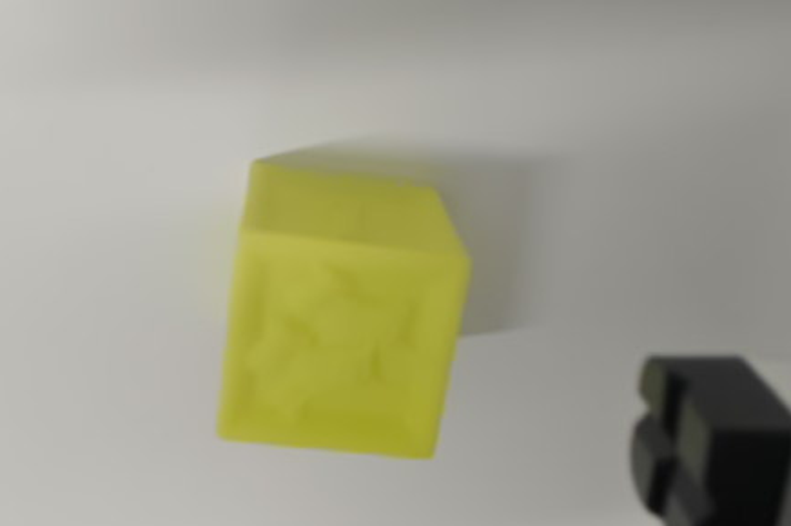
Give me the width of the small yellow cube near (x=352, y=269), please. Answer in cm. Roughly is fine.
My estimate is 5 cm.

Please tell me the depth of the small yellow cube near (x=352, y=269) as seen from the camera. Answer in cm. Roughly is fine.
Its depth is about 21 cm.

